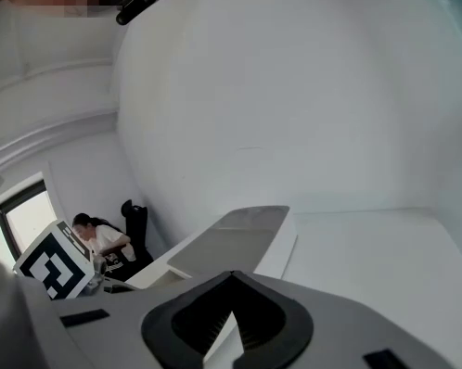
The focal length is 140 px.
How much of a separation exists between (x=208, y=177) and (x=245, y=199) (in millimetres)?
205

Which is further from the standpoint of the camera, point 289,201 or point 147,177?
point 147,177

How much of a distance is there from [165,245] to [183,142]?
5.417 feet

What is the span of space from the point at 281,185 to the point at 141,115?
1.066 m

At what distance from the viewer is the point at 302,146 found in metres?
0.362

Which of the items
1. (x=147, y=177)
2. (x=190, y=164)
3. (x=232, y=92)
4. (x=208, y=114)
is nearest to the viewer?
(x=232, y=92)

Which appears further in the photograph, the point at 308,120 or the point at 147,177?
the point at 147,177

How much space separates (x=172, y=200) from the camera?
39.64 inches

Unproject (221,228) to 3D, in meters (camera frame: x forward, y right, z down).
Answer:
(0.347, -0.025, 0.113)

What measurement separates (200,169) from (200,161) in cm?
3.7

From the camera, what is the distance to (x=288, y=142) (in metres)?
0.384

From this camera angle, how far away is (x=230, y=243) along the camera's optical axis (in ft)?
0.850

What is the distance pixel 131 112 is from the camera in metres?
0.998

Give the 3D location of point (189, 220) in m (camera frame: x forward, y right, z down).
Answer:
(0.938, -0.298, 0.247)

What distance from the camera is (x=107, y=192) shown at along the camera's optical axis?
1360 mm

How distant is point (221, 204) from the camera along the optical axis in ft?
2.158

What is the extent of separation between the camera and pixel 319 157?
34.1 centimetres
